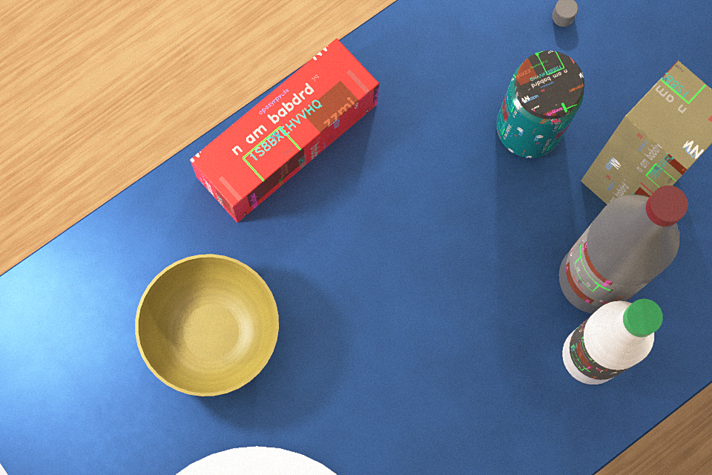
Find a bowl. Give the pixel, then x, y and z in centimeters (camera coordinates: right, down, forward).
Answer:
(207, 325), at (-14.9, 8.8, 133.3)

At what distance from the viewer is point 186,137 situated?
2037 mm

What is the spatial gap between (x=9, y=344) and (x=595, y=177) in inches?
24.08

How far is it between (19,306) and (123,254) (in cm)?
11.5

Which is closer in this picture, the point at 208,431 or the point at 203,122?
the point at 208,431

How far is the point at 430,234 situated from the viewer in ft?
4.471

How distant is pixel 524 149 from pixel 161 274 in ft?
1.270

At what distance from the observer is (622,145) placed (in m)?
1.224

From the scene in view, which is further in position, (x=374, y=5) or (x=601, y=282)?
(x=374, y=5)

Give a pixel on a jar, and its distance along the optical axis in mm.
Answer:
[540, 104], 1250 mm

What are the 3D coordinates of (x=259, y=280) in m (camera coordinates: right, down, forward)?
(-0.094, 0.042, 1.297)

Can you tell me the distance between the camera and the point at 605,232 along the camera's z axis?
115.8 centimetres

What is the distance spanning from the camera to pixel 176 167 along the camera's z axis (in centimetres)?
137.4

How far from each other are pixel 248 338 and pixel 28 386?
0.223m

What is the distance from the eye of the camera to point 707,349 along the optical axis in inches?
52.80

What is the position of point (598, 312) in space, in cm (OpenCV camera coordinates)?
(21.9, 6.7, 120.3)

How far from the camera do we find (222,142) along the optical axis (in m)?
1.311

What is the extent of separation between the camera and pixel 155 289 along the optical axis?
1.304 m
